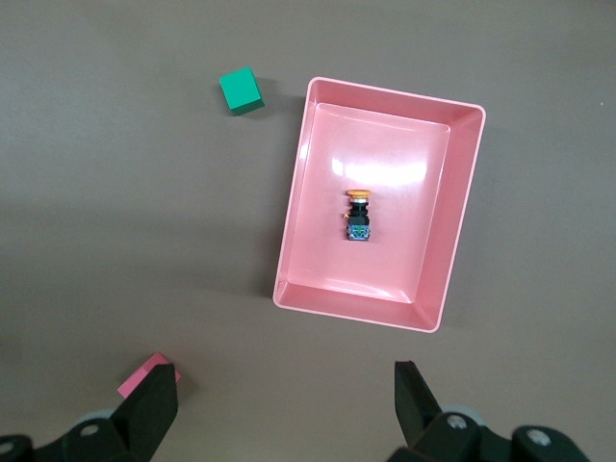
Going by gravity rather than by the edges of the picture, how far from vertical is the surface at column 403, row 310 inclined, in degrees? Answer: 5 deg
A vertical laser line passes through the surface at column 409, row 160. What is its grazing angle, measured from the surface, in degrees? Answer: 89 deg
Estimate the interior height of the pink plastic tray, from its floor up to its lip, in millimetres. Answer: 91 millimeters
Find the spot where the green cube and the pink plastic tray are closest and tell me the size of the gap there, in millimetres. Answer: 64 millimeters
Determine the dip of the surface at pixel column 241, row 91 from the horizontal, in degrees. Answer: 1 deg
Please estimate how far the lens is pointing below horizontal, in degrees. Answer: 83 deg
